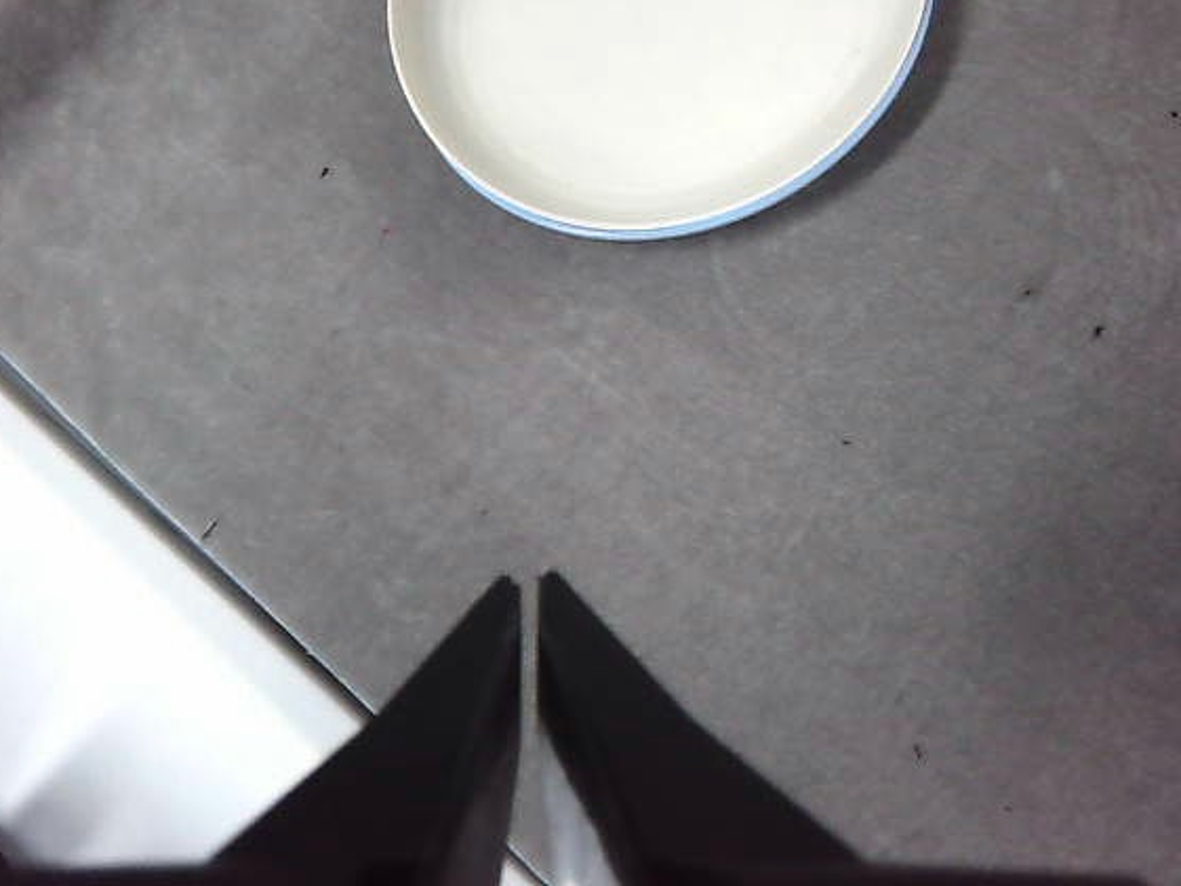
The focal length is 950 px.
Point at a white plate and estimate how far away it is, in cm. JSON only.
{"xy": [659, 36], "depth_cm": 37.4}
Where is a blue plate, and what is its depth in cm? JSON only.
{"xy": [899, 76], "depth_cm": 32.5}
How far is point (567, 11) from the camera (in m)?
0.389
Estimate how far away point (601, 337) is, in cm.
35.6
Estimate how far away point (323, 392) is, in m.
0.380
